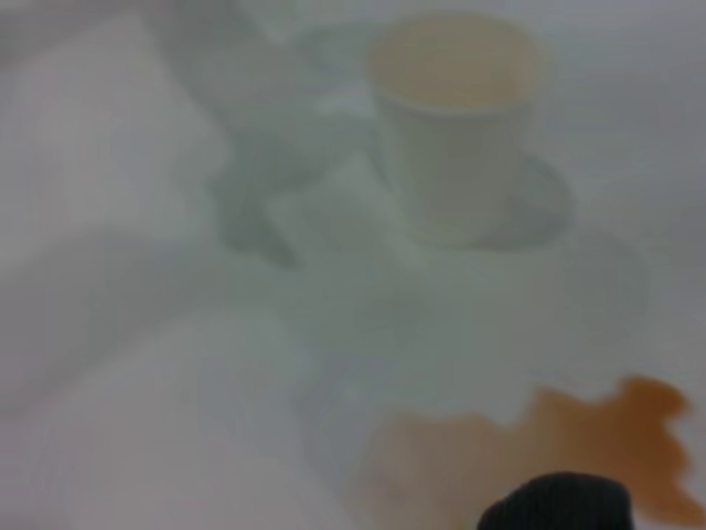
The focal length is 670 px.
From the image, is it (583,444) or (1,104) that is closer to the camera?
(583,444)

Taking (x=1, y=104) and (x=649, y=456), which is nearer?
(x=649, y=456)

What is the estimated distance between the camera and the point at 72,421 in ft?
0.884

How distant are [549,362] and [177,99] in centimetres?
26.7

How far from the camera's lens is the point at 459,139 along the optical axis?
0.255 m

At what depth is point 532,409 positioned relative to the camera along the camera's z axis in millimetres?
265

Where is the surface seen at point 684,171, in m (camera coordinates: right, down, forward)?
(0.168, -0.049, 0.349)

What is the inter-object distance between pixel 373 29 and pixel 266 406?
282 millimetres

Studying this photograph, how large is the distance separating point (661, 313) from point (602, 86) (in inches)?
6.50

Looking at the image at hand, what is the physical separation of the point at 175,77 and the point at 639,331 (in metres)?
0.305

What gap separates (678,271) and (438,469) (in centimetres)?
14.9

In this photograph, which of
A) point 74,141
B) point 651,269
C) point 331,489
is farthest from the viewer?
point 74,141

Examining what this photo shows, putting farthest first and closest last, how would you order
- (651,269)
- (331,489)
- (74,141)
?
(74,141), (651,269), (331,489)

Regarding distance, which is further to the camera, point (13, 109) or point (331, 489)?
point (13, 109)

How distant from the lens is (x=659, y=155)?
358mm

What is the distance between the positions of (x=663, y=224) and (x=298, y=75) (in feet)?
0.749

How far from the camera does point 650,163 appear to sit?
354 mm

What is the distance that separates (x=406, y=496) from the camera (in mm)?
244

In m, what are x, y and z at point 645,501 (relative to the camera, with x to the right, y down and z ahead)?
(0.102, 0.084, 0.240)

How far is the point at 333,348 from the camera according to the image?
0.941ft

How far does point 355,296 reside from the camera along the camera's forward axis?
0.999 ft

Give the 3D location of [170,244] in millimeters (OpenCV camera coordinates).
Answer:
(-93, -11, 330)

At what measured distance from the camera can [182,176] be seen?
0.361 meters
